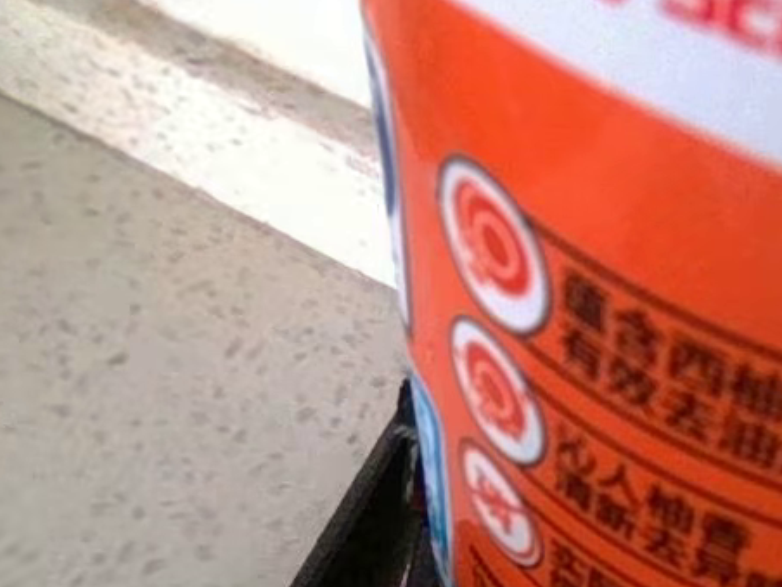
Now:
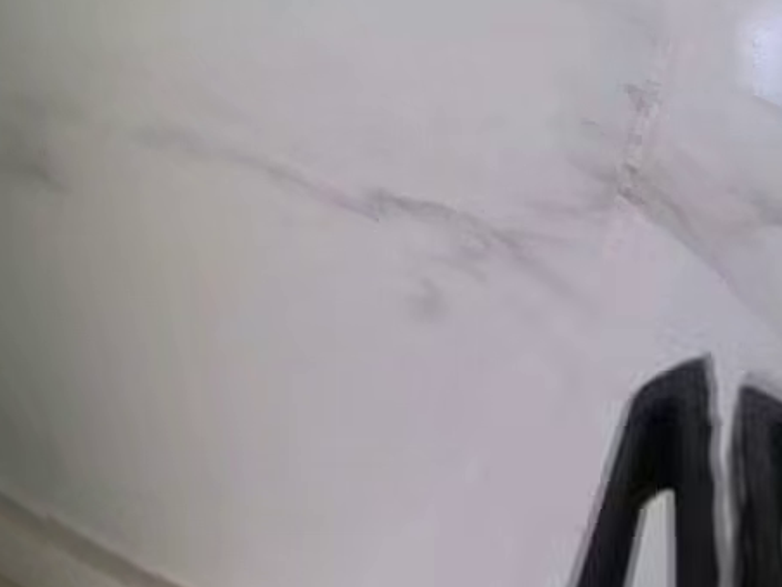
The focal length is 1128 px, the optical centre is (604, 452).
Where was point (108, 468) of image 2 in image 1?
out of view
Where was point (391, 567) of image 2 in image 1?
out of view
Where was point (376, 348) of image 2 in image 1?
out of view
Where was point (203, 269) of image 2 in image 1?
out of view
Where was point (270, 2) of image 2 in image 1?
out of view
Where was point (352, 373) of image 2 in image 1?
out of view
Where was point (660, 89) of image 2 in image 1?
out of view
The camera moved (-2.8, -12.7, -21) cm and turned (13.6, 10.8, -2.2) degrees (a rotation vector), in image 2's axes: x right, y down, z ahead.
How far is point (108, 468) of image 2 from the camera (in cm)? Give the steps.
Same point in image 1: out of view, so can't triangulate
Depth ≈ 41.6 cm
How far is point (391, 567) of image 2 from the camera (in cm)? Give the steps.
Same point in image 1: out of view, so can't triangulate
Depth ≈ 38.2 cm
